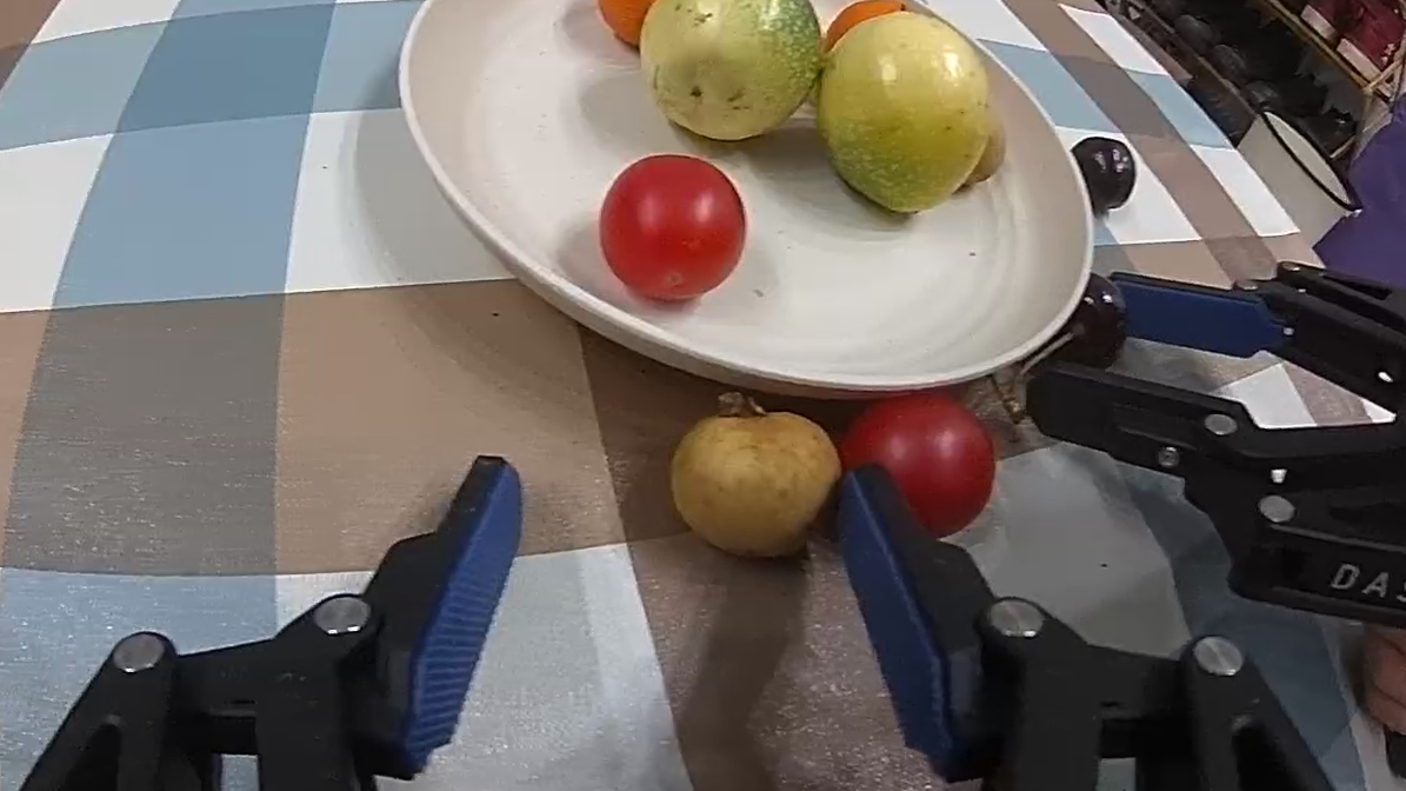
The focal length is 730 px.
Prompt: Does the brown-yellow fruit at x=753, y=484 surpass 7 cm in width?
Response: Nope.

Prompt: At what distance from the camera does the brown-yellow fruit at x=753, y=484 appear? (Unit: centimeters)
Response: 12.1 cm.

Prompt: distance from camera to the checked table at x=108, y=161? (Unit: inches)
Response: 6.3 in.

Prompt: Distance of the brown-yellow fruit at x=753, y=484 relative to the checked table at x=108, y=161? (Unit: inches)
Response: 7.6 in.

